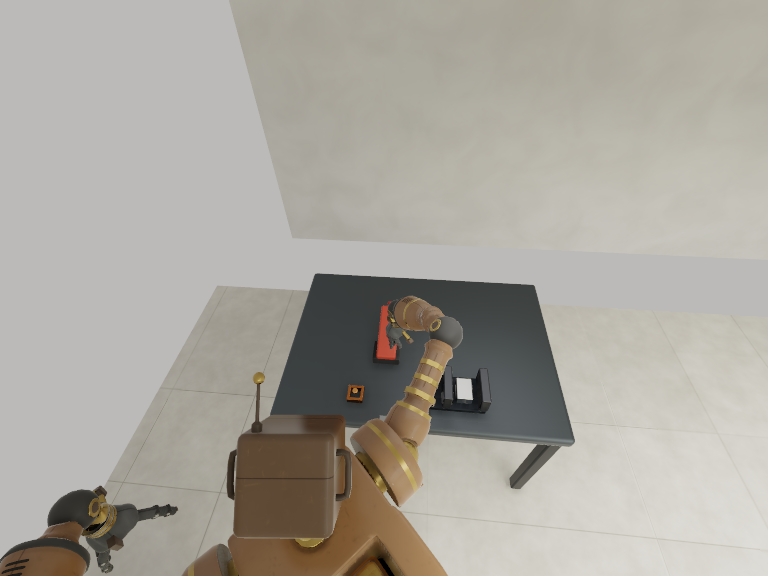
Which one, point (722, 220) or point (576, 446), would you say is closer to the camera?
point (576, 446)

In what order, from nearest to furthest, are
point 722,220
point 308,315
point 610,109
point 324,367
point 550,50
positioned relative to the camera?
point 324,367 → point 308,315 → point 550,50 → point 610,109 → point 722,220

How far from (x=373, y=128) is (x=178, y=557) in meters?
2.95

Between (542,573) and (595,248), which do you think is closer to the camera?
(542,573)

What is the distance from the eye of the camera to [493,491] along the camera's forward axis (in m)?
2.05

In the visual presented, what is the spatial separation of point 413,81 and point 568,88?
1.05 m

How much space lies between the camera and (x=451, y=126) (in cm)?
268.0

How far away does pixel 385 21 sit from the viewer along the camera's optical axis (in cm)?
224.7

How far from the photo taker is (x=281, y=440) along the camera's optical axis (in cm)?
56.3

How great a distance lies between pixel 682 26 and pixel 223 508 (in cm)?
387.9

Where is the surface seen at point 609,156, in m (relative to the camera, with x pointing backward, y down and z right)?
(-2.732, -1.004, 1.722)

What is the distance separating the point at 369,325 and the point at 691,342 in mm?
2545

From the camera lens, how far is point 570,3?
2.10 meters

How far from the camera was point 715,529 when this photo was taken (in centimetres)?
190.7

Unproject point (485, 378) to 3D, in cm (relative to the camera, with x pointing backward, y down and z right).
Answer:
(-152.6, 38.6, 43.3)

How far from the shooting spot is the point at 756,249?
10.555 feet

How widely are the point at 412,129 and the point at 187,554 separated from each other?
9.884 ft

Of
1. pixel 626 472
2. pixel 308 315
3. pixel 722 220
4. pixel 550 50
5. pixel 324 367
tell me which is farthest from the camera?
pixel 722 220

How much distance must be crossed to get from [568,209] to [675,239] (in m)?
1.06

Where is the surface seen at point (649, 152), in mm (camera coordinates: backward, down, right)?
(-2682, -1016, 1990)

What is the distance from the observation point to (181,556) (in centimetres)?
187.6

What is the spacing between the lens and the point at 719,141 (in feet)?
8.46
